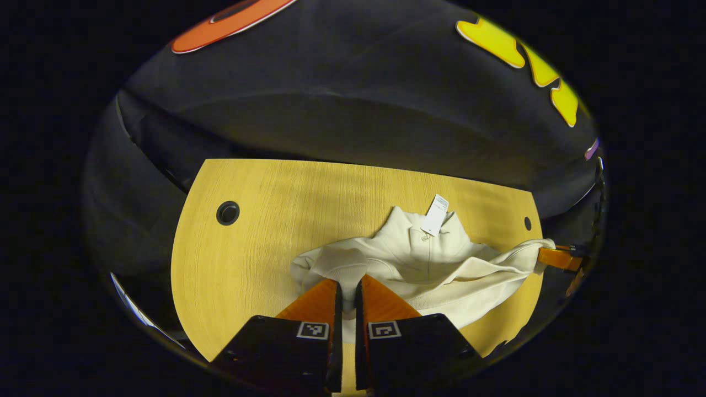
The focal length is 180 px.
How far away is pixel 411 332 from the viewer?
0.053 m
